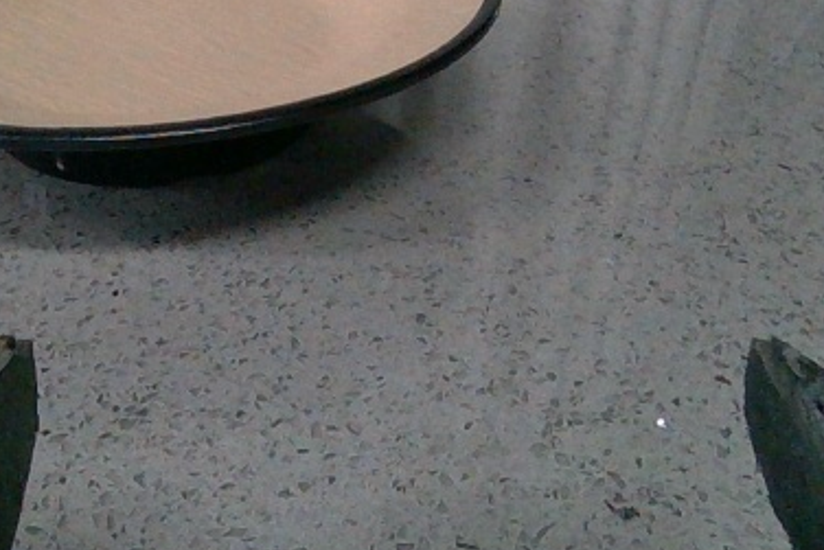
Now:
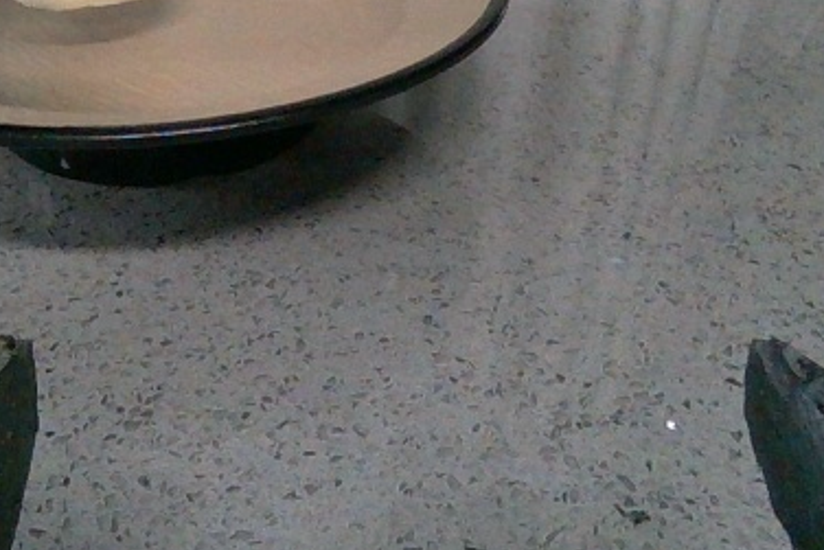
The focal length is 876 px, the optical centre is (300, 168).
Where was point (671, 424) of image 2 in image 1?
[661, 421]
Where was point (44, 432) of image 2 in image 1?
[42, 431]
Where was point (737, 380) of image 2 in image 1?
[727, 378]
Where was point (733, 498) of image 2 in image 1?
[721, 494]
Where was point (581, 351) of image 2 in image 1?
[572, 350]
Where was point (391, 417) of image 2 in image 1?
[384, 415]
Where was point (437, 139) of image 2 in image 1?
[430, 139]
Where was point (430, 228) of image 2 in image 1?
[423, 229]
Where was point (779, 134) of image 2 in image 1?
[769, 135]
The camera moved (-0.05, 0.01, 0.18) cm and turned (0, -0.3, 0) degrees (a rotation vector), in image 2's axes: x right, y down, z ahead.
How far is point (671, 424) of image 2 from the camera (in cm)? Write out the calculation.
In image 1: (661, 421)
Lens distortion: small
With the camera's turn undone = (661, 421) rotated by (0, 0.3, 0) degrees = (666, 422)
Disparity in x = 666 - 671 = -5 px, too small to triangulate
Estimated depth ~ 17.7 cm
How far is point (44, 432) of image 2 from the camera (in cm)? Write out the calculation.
In image 1: (42, 431)
Lens distortion: small
With the camera's turn undone = (42, 431) rotated by (0, 0.3, 0) degrees = (47, 431)
Disparity in x = 47 - 44 = 3 px, too small to triangulate
Estimated depth ~ 17.5 cm
